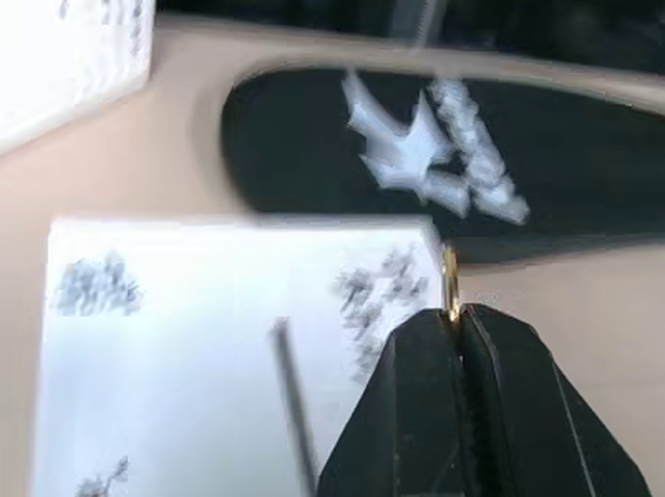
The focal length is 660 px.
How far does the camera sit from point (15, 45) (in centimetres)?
37.0

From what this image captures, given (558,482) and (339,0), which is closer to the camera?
(558,482)

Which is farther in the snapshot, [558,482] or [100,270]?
[100,270]

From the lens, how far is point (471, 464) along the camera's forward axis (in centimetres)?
6.5

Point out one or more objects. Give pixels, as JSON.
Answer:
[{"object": "gold coin", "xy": [448, 277]}]

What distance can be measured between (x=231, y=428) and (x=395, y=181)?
0.296 meters

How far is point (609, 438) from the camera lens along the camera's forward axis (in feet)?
0.210

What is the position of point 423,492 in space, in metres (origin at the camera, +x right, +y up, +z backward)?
(0.008, -0.023, -0.059)

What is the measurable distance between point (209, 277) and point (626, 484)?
0.153 meters

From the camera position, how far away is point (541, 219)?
0.435 meters

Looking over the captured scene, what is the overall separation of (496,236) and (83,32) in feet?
0.898

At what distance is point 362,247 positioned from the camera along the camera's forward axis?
0.215 metres

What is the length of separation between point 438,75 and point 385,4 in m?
0.473

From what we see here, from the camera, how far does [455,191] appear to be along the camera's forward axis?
0.440 metres

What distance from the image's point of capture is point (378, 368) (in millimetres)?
78

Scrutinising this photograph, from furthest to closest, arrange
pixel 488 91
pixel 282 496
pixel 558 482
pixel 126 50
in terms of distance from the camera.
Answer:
pixel 488 91
pixel 126 50
pixel 282 496
pixel 558 482

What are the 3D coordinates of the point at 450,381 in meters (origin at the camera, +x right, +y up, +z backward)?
(0.013, -0.015, -0.073)

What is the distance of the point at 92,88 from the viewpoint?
42.4 cm
